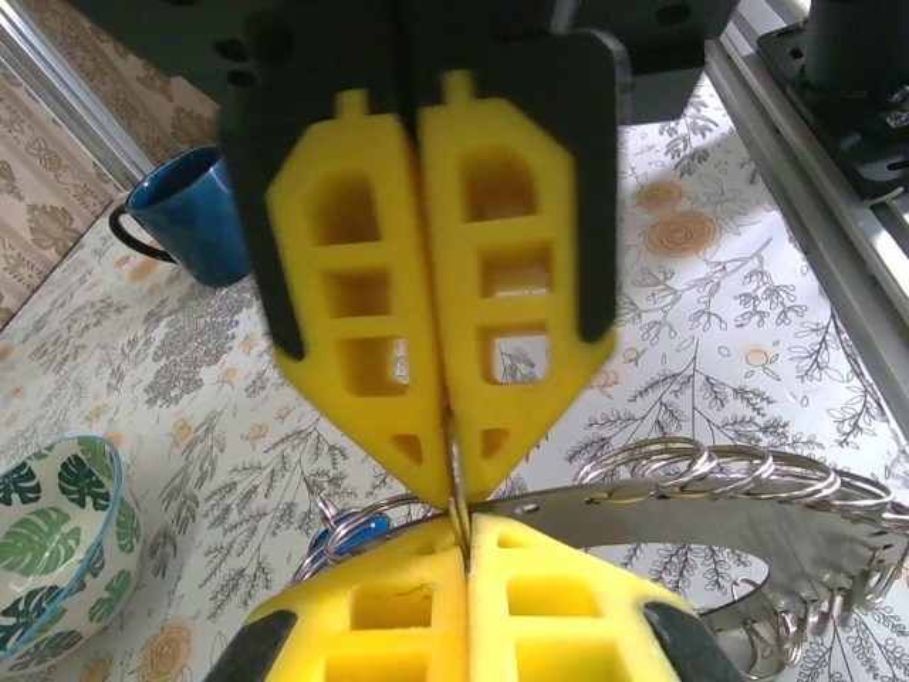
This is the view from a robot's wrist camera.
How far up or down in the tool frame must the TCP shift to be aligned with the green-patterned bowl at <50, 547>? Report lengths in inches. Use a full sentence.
The up/down move of the end effector in its own frame that lines it up with the green-patterned bowl at <50, 547> is 6.4 inches down.
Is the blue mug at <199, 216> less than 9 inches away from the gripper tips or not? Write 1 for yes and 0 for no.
0
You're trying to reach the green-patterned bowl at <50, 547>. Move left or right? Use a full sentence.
Relative to my fingers, the green-patterned bowl at <50, 547> is on my left.
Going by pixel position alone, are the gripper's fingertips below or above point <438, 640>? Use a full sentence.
The gripper's fingertips appear above point <438, 640> in the photo.
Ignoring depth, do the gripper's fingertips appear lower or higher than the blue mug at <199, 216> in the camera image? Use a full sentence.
The gripper's fingertips are lower in the camera image.
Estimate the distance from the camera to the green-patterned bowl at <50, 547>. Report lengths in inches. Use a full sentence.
From where the picture was taken, the green-patterned bowl at <50, 547> is about 11.9 inches away.
